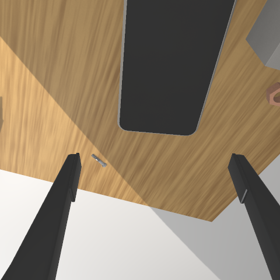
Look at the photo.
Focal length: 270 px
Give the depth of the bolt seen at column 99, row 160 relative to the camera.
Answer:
28.2 cm
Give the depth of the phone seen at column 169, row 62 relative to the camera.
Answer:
20.6 cm
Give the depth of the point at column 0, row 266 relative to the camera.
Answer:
46.4 cm
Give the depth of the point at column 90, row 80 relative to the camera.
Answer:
22.5 cm
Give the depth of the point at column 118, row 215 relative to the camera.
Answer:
35.3 cm
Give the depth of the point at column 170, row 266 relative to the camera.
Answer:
44.3 cm
